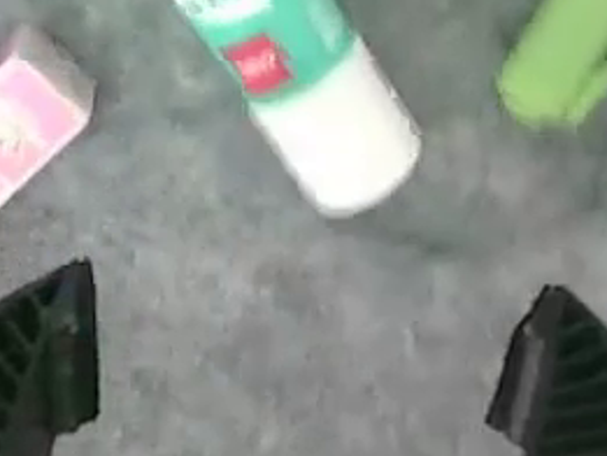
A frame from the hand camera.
**Question:** How far away does the spot at (x=287, y=257) sit from the point where this was shot?
A: 9.1 cm
B: 39.2 cm
C: 4.4 cm
D: 18.9 cm
**Answer:** D

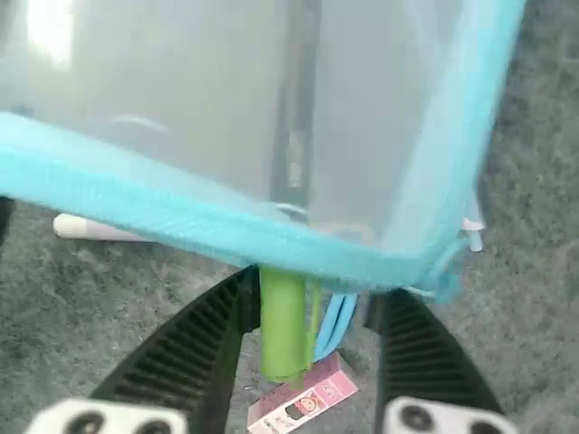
**Question:** How far away does the spot at (x=124, y=96) sit from the point where this was shot?
A: 16.9 cm
B: 9.6 cm
C: 5.4 cm
D: 3.1 cm
**Answer:** A

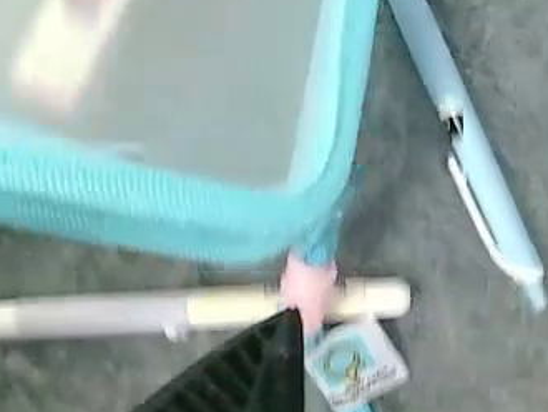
**Question:** How far away does the tag near (x=344, y=376) sit from the point where this was shot?
A: 25.1 cm
B: 35.5 cm
**Answer:** A

